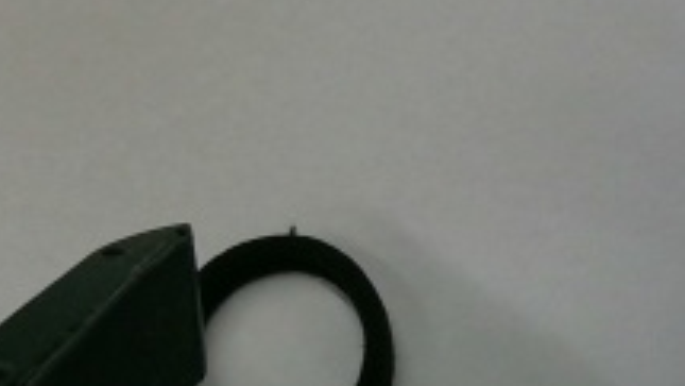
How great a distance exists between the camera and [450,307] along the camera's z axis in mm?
127

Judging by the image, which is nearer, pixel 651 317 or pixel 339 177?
pixel 651 317

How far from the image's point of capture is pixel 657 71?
0.461 ft

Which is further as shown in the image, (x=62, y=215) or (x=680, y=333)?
(x=62, y=215)

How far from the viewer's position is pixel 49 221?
169mm

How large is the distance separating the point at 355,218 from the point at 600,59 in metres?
0.064

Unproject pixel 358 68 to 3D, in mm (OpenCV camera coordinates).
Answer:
(4, -29, 166)

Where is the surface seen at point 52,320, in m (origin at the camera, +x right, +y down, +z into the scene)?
(-0.028, 0.013, 0.073)

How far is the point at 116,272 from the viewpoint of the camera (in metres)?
0.082

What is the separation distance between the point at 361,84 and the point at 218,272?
5.4 centimetres

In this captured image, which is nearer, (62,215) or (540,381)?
(540,381)

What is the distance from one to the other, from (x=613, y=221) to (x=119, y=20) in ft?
0.478

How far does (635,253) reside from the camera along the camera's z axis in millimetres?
121

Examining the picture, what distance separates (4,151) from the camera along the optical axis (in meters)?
0.187

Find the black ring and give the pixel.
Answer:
[291,358]

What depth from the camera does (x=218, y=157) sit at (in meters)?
0.164

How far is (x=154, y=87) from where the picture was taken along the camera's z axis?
0.183 m
